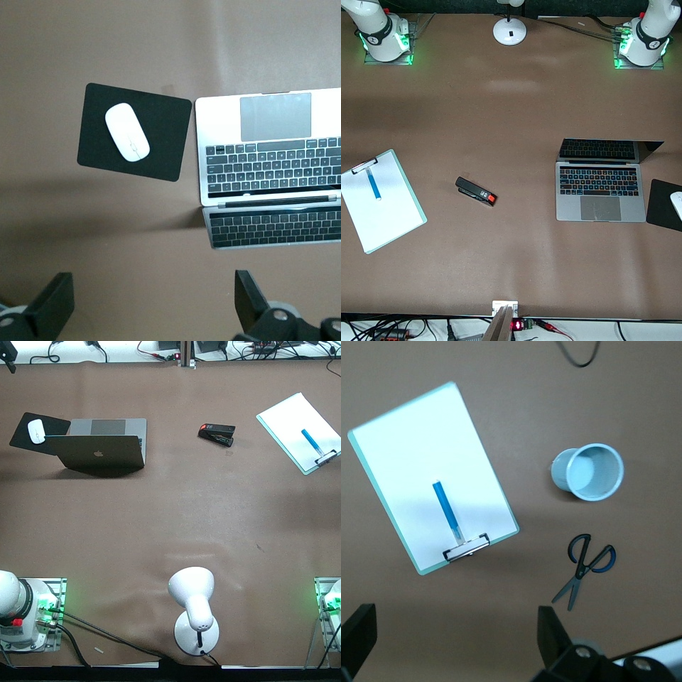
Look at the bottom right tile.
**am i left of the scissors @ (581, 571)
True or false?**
true

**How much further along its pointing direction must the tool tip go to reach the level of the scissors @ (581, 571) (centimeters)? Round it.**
37 cm

